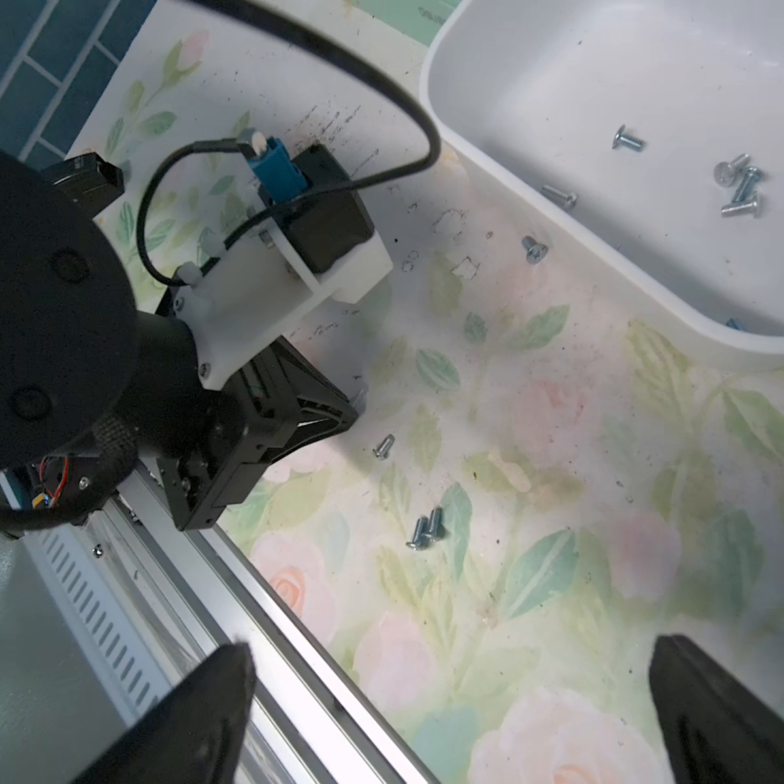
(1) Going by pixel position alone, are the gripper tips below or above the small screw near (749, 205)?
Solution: Below.
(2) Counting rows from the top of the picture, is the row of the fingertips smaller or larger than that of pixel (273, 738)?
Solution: Smaller.
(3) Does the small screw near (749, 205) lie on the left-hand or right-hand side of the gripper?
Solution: Right.
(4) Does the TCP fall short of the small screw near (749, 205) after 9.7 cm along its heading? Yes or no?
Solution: Yes.
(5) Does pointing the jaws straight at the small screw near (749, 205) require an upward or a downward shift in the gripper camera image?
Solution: Up.
